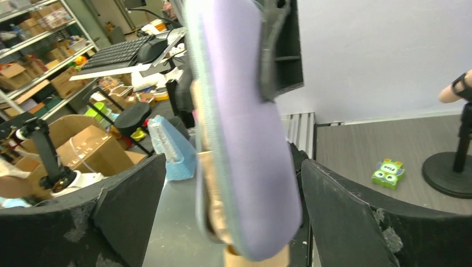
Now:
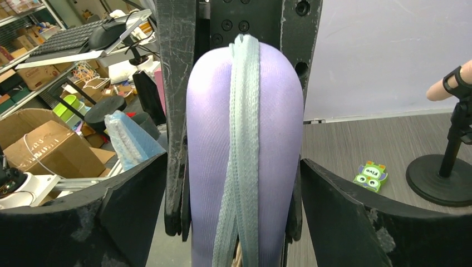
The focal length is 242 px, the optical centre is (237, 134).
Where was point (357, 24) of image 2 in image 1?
[373, 35]
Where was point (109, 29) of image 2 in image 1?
[155, 45]
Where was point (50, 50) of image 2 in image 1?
[100, 64]
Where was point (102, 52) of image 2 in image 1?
[150, 65]
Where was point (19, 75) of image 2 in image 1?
[52, 85]
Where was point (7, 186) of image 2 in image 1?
[61, 182]
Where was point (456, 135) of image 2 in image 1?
[465, 133]
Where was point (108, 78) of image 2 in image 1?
[131, 86]
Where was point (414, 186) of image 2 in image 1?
[430, 180]
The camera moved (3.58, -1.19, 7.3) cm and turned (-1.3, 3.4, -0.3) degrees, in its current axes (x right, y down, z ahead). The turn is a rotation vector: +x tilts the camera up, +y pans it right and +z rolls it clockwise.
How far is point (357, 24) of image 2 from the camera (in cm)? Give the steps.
Same point in image 1: (373, 35)
Lens distortion: small
Without the rotation = (373, 35) rotated by (1.3, -3.4, 0.3) degrees = (356, 32)
Shift in y = 32 - 24 = 8 px, too small to triangulate
Estimated depth ~ 54.0 cm
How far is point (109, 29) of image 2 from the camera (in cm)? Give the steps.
Same point in image 1: (155, 45)
Lens distortion: small
Without the rotation = (155, 45) rotated by (1.3, -3.4, 0.3) degrees = (138, 36)
Shift in x = 138 - 109 = 29 px
Pixels from centre = 138 - 237 = -99 px
Depth = (focal length * move right - pixels from centre * move ahead) / shift = (242 * 3.58 - (-99) * 7.3) / 29 = (866.36 - (-722.7)) / 29 = 1589.06 / 29 = 54.8 cm
